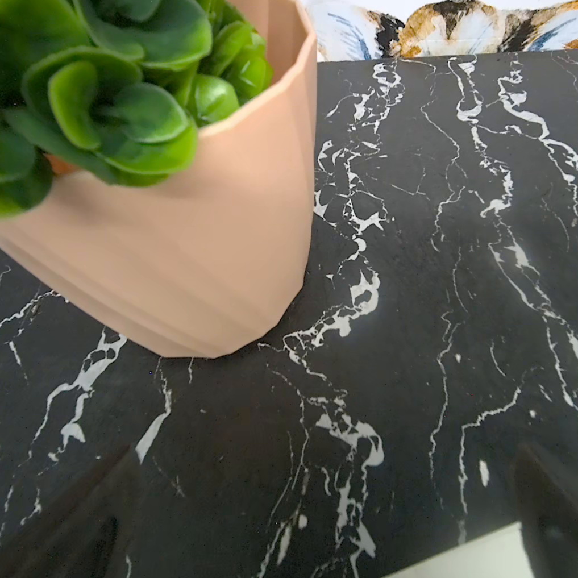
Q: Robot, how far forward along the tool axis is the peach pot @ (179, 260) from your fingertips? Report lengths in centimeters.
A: 4.2
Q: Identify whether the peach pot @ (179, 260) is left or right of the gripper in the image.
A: left
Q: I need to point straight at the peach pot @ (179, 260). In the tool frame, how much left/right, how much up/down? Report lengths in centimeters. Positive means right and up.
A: -4.6, 3.1
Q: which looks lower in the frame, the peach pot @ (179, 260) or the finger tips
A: the finger tips
